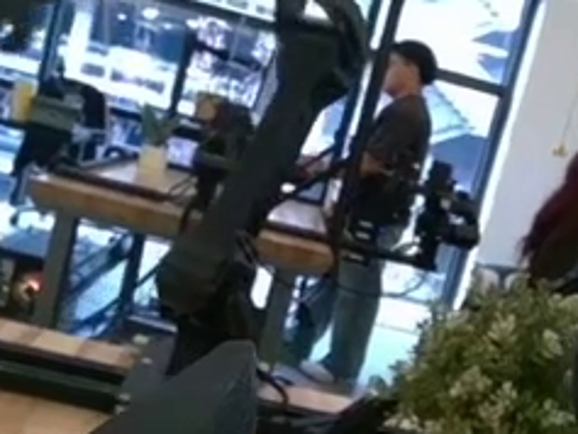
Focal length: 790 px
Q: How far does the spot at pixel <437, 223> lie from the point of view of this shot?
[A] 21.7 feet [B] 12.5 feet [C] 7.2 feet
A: [C] 7.2 feet
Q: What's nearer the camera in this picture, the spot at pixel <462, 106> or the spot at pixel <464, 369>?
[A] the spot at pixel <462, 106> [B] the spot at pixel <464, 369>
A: [B] the spot at pixel <464, 369>
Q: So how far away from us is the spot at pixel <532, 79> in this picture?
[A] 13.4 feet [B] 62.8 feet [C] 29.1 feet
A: [A] 13.4 feet
